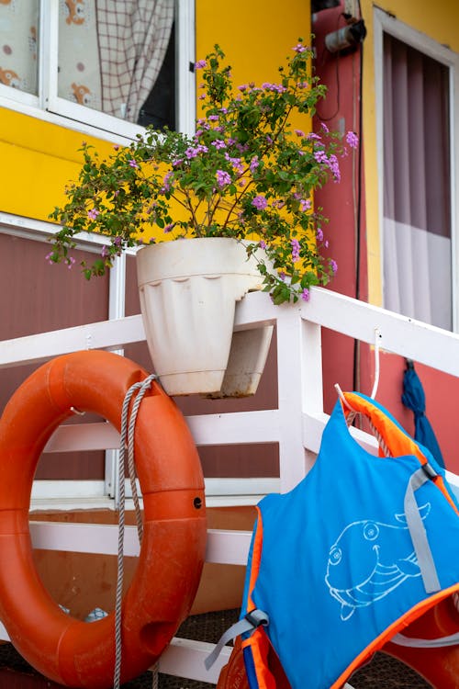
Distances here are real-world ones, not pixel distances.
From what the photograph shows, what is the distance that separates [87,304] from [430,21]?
2444mm

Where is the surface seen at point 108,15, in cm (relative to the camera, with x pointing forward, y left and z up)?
(334, 49, 132)

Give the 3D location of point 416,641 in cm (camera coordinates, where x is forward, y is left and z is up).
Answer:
(128, -29, -46)

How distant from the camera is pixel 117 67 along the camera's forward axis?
335 centimetres

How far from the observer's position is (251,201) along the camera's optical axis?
1845 mm

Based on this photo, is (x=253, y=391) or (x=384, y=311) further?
(x=253, y=391)

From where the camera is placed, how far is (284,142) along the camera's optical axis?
1.82 metres

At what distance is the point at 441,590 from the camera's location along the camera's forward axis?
3.76ft

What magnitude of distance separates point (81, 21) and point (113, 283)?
1.04m

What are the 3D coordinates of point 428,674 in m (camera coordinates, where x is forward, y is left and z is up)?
(1.30, -0.31, -0.52)

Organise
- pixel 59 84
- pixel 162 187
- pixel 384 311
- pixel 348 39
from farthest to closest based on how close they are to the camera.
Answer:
pixel 348 39 → pixel 59 84 → pixel 162 187 → pixel 384 311

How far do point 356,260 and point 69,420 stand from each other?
61.4 inches

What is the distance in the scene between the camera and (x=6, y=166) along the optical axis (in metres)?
2.86

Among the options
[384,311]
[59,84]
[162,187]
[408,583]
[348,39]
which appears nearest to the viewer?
[408,583]

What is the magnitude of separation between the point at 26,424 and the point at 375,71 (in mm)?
2707

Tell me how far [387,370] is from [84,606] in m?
1.77

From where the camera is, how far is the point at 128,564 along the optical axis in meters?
2.74

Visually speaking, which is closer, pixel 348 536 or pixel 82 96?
pixel 348 536

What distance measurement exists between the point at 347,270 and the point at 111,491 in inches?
60.1

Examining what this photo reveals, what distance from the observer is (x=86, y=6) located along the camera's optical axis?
3.26 m

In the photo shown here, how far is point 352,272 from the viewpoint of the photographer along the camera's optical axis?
12.4ft

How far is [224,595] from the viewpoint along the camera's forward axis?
292 cm

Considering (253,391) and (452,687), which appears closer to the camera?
(452,687)
